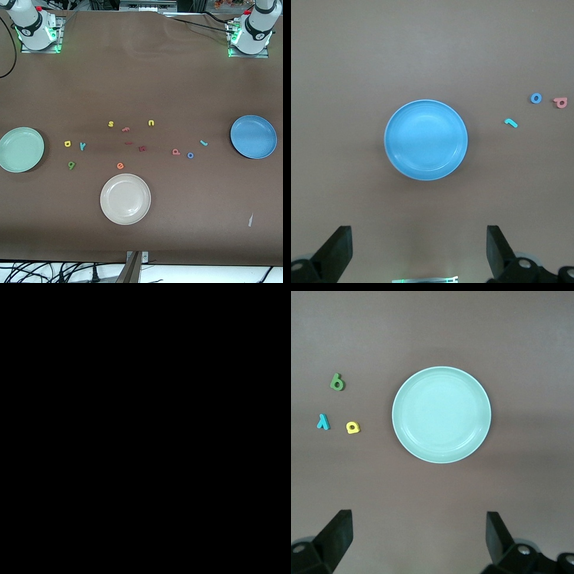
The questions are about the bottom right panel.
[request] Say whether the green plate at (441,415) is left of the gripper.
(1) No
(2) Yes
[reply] 1
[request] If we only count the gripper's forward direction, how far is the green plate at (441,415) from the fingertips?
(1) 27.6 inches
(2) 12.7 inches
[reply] 2
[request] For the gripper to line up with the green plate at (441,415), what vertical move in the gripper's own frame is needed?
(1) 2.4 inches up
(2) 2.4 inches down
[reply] 1
